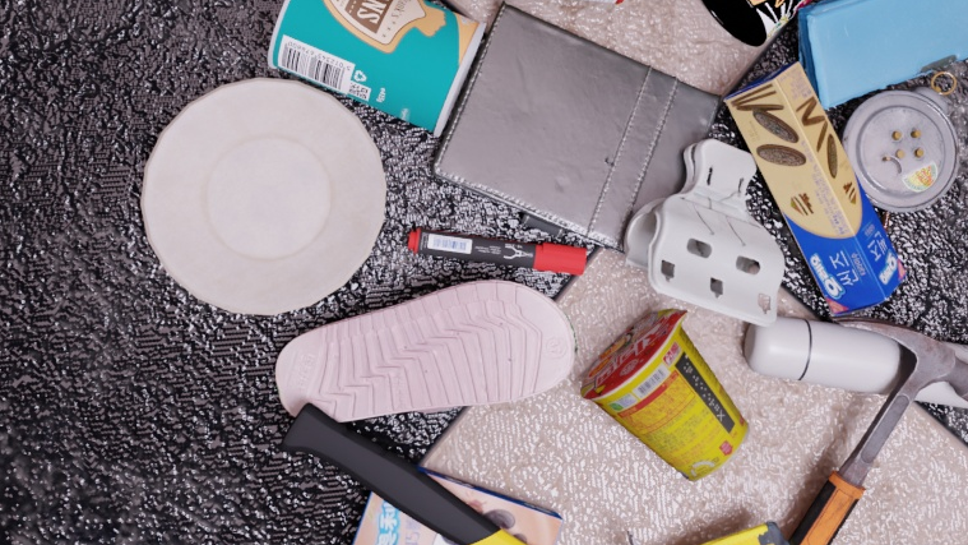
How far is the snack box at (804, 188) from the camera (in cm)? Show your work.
Opposite edges: (759, 80), (874, 305)
True size ≈ 21.0 cm
Size in the image = √((874 - 759)² + (305 - 80)²) = 253 px
Focal length ≈ 1170 px
Distance = focal length × true size / size in the image = 1170 × 21.0 / 253 = 97.1 cm
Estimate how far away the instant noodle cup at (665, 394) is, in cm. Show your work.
Opposite edges: (616, 340), (743, 439)
True size ≈ 12.9 cm
Size in the image = √((743 - 616)² + (439 - 340)²) = 161 px
Distance = focal length × true size / size in the image = 1170 × 12.9 / 161 = 93.7 cm
